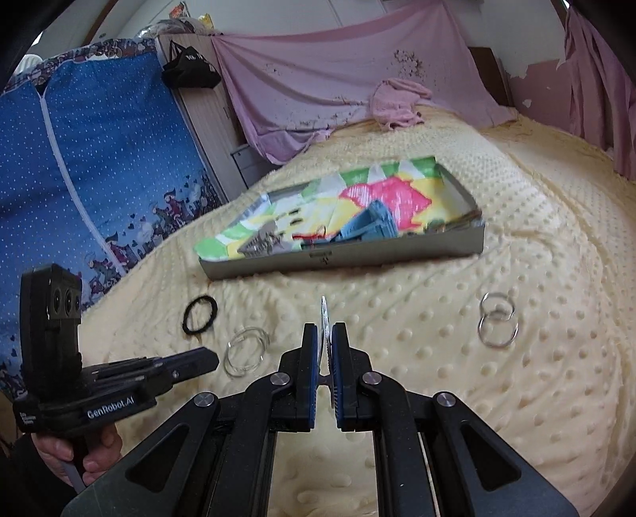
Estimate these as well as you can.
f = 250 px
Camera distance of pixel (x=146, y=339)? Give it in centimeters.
Somewhere near 24.6cm.

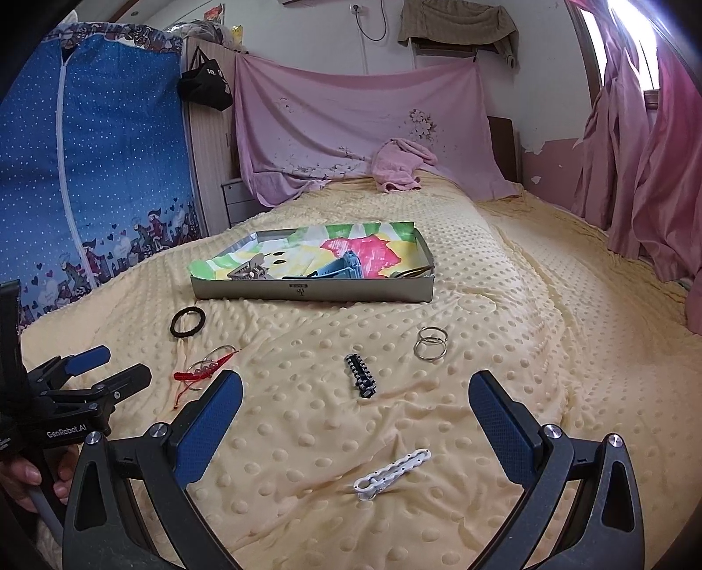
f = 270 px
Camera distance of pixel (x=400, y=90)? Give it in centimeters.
Somewhere near 138.1cm.

